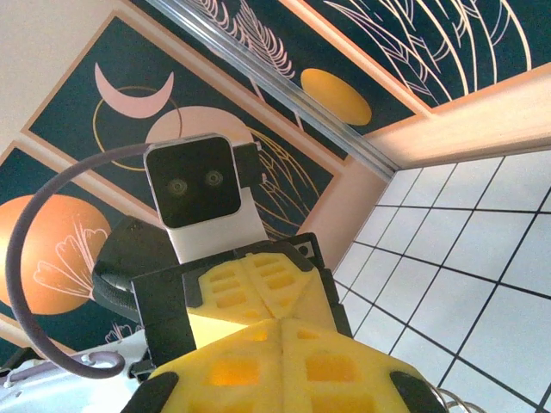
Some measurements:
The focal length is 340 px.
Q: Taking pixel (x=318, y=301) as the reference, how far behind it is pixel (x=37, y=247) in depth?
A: ~594 mm
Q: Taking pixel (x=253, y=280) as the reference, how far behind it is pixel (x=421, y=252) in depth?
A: ~426 mm
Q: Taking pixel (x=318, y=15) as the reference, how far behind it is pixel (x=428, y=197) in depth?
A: ~108 mm
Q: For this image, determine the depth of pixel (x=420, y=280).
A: ~522 mm
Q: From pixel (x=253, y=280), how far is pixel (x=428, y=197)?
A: ~583 mm
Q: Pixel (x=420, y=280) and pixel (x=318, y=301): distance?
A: ~459 mm
